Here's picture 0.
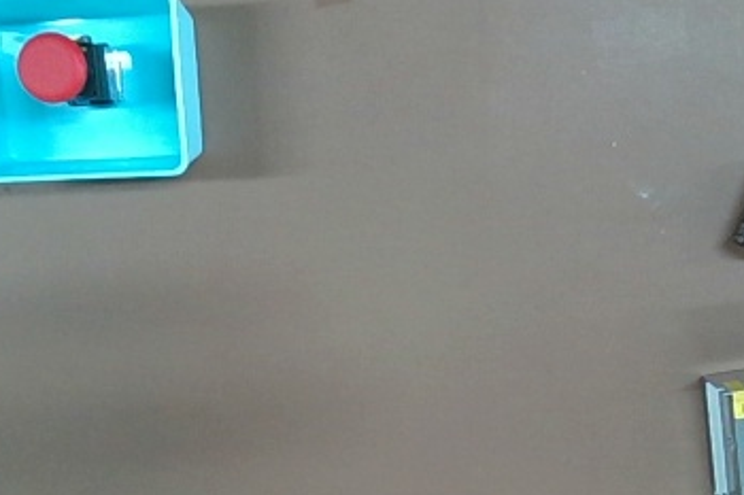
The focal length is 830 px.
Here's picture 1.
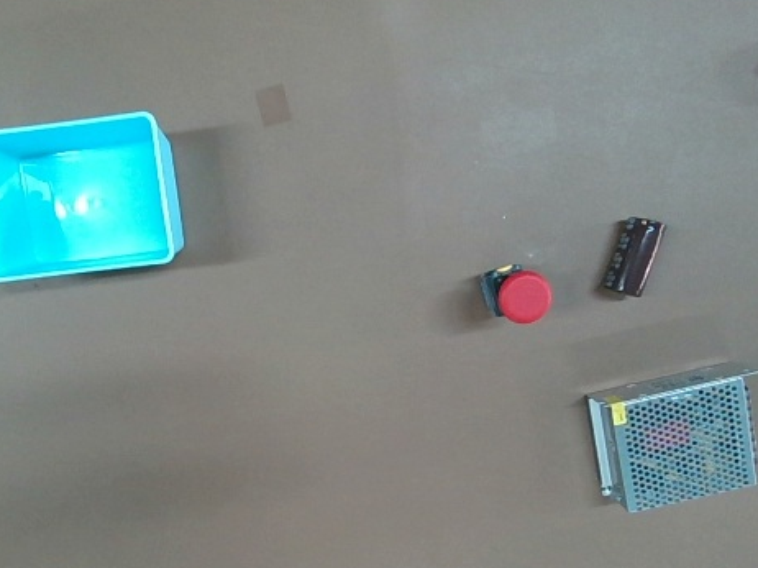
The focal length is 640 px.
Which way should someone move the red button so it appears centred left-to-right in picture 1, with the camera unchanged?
Left
